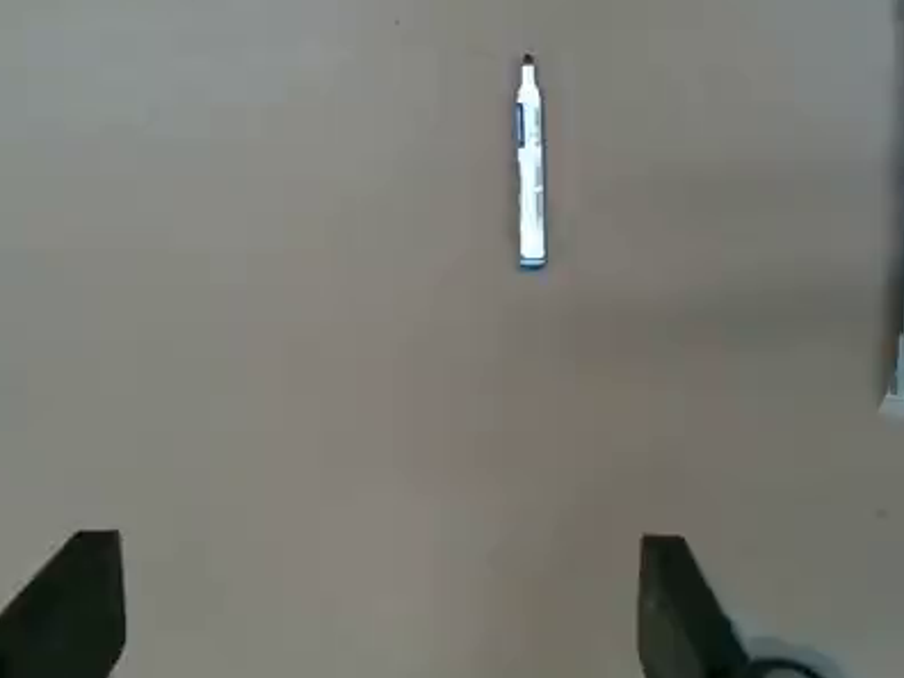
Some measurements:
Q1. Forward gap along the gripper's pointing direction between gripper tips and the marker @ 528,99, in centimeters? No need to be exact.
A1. approximately 42 cm

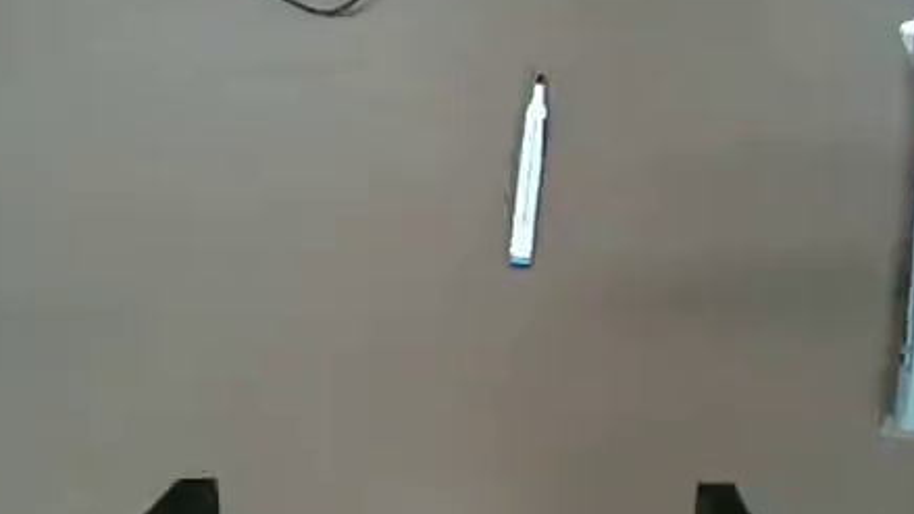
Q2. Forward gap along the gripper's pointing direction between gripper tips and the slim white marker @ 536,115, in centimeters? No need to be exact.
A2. approximately 43 cm

